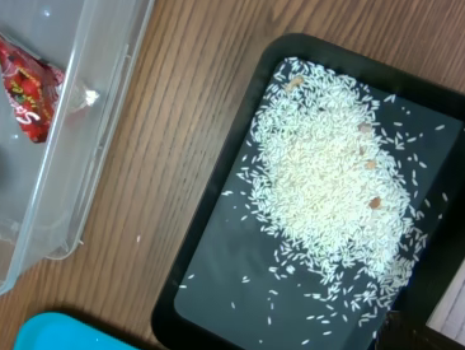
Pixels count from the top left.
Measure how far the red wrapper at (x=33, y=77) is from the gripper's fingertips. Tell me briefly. 30.5 cm from the fingertips.
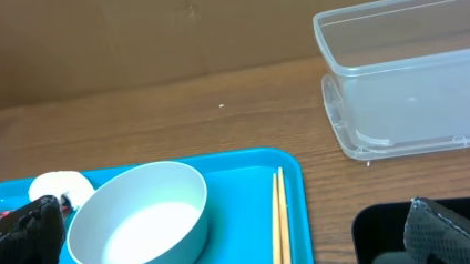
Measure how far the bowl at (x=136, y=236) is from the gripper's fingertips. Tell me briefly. 28.1 cm from the fingertips.
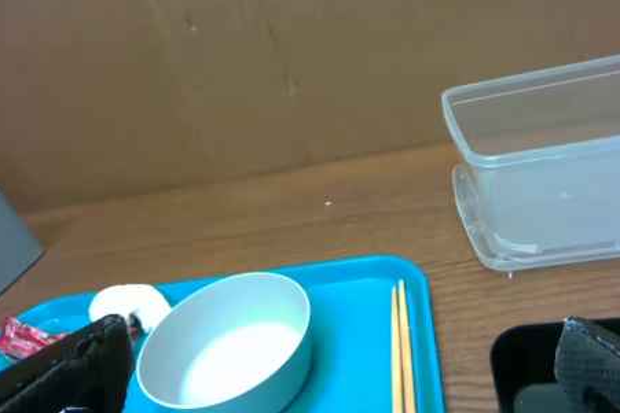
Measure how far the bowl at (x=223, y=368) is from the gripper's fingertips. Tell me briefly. 28.0 cm from the fingertips.
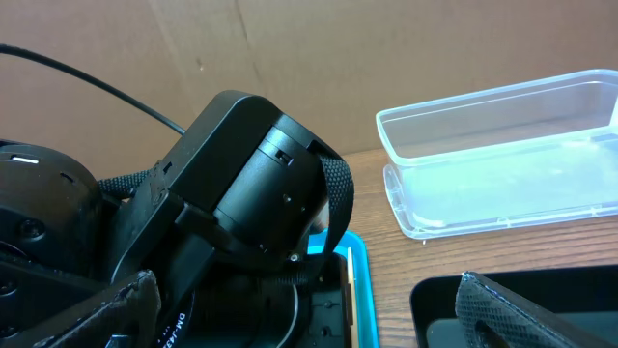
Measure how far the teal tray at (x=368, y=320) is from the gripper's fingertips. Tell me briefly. 20.8 cm from the fingertips.
